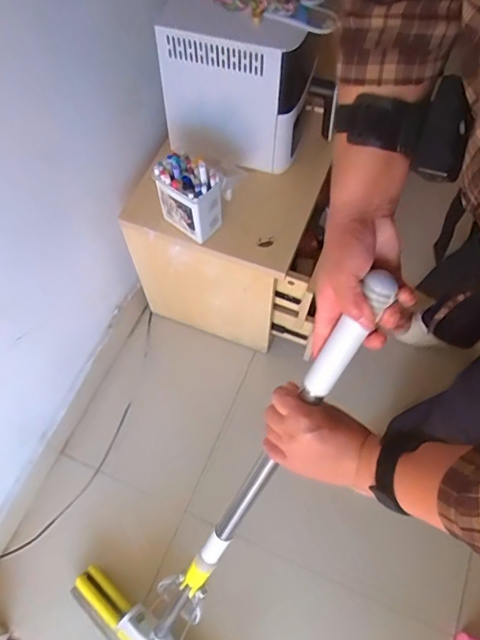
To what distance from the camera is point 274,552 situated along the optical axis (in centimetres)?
103.7

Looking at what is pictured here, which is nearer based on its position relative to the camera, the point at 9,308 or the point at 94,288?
the point at 9,308

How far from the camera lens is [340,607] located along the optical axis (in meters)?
1.03

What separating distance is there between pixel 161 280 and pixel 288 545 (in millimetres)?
642

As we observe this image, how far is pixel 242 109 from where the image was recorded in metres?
0.88

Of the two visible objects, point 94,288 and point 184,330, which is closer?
point 94,288

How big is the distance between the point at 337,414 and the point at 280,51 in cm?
59.1

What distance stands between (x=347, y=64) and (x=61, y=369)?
2.896 ft

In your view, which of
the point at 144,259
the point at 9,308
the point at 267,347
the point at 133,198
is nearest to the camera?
the point at 9,308

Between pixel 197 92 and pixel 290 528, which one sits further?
pixel 290 528

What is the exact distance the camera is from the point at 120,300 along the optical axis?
3.896ft

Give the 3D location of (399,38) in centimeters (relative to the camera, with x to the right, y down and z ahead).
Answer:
(11.2, -19.8, 34.6)

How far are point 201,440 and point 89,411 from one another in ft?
0.91

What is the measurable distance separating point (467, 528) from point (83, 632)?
985mm

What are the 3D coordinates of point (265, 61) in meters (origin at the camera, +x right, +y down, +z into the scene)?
(0.040, -0.416, 0.792)

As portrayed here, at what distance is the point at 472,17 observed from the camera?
1.015 feet

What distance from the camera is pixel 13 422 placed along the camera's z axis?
38.70 inches

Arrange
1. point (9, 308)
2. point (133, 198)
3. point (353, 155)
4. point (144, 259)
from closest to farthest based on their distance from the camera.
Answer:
point (353, 155) < point (9, 308) < point (133, 198) < point (144, 259)

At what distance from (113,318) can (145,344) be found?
114mm

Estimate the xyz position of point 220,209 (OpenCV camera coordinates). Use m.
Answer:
(-0.036, -0.200, 0.887)

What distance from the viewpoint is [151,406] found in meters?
1.18

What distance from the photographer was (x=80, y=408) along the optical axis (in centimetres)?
116.9

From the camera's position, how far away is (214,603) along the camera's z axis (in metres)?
0.99
